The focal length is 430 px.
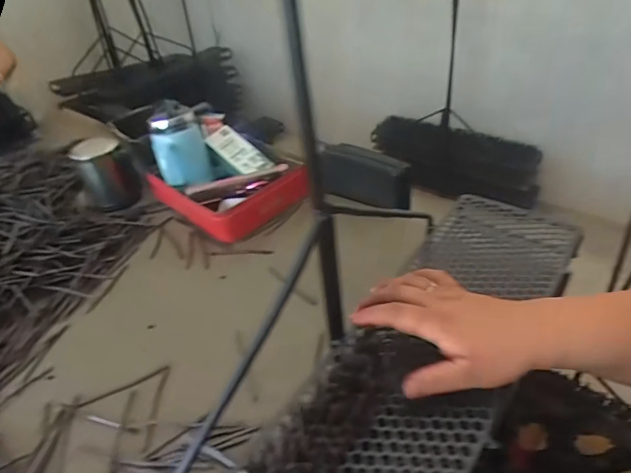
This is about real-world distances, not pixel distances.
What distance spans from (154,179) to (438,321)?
564 millimetres

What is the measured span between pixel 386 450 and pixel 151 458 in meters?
0.228

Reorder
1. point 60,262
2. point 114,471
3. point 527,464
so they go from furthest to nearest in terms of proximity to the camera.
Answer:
point 60,262 > point 527,464 > point 114,471

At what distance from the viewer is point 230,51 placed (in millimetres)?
1609

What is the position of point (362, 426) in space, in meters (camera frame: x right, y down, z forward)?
(0.037, 0.151, 0.341)

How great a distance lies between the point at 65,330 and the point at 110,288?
74mm

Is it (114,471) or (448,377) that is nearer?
(448,377)

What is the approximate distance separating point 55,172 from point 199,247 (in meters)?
0.431

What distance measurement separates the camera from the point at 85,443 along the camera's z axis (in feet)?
1.376

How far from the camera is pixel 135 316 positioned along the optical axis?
54.7cm

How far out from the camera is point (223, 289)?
58.8 cm

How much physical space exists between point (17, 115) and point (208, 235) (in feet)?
2.008

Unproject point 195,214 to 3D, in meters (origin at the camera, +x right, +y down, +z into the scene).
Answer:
(-0.188, -0.035, 0.673)

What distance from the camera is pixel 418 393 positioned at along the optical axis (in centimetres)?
33.9

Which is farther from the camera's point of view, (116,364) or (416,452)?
(116,364)

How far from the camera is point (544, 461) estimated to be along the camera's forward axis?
434 millimetres

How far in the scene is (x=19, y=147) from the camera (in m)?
0.935

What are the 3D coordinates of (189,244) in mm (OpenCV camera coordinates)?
(-195, 13, 662)

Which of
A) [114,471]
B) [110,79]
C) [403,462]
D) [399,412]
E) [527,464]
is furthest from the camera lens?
[110,79]

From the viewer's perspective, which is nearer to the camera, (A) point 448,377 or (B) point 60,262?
(A) point 448,377

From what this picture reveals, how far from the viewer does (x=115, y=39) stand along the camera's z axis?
1.603 metres

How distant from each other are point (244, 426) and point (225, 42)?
1.624 metres

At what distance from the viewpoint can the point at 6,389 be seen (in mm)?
474
